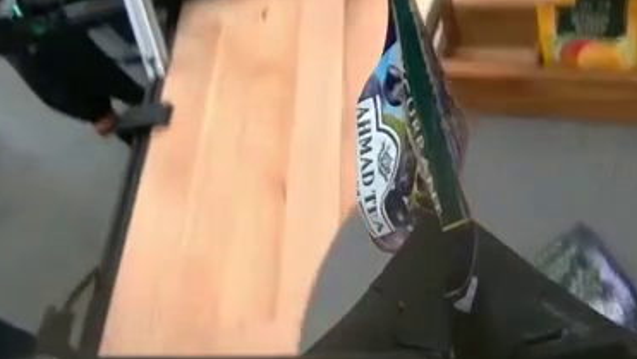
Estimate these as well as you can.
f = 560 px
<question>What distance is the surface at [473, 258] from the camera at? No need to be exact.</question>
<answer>Estimated at 8 cm.</answer>
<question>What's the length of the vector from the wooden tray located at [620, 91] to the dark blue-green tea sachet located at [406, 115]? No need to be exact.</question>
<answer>Best guess: 28 cm.</answer>
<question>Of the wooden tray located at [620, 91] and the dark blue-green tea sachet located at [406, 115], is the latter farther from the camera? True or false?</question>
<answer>false</answer>
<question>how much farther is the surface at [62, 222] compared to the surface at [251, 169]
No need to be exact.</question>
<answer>130 cm.</answer>
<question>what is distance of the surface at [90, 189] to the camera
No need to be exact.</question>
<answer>That's 182 cm.</answer>
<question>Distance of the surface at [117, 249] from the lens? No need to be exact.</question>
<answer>About 50 cm from the camera.</answer>
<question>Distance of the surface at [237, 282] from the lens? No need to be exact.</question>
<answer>The depth is 43 cm.</answer>
